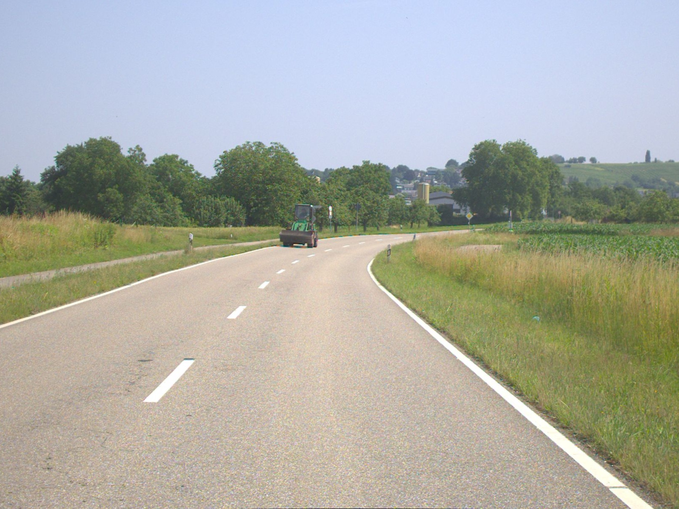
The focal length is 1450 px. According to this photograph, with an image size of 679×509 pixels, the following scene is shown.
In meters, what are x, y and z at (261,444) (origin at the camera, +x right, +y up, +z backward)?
(-0.55, -1.33, -10.24)

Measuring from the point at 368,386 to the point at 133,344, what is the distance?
5.08 metres

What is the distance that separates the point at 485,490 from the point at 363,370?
7.36 m

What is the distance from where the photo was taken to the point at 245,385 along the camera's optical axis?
46.6 feet

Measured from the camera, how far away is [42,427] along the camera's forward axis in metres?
11.0

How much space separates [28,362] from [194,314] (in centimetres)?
869

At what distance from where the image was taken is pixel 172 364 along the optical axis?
16.1 meters

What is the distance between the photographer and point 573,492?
28.0ft

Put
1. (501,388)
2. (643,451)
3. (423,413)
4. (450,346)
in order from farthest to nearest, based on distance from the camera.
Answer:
(450,346) → (501,388) → (423,413) → (643,451)

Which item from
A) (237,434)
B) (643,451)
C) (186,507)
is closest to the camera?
(186,507)

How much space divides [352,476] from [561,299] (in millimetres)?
16551

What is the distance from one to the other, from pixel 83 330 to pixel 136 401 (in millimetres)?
8192

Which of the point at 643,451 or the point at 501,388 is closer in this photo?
the point at 643,451

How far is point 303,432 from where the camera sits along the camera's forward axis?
35.6ft

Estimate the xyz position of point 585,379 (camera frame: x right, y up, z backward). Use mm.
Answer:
(2343, -1181, -13842)

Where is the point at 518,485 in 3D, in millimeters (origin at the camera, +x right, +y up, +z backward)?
(1071, -1373, -8712)

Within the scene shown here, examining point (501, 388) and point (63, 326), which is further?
point (63, 326)

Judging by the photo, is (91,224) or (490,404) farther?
(91,224)

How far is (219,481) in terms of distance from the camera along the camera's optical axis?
875 centimetres

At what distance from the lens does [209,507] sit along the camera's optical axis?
7.95 meters

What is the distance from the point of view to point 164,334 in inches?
797

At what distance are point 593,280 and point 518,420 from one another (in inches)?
460

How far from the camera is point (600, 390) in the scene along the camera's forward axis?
13.0 metres
